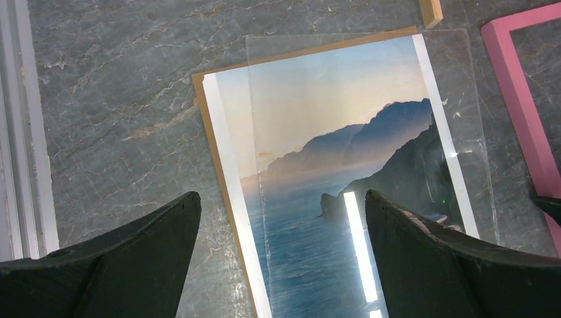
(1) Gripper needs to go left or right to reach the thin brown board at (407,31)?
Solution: right
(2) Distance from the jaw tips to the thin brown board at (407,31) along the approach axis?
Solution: approximately 0.296 m
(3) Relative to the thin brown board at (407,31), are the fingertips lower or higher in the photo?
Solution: lower
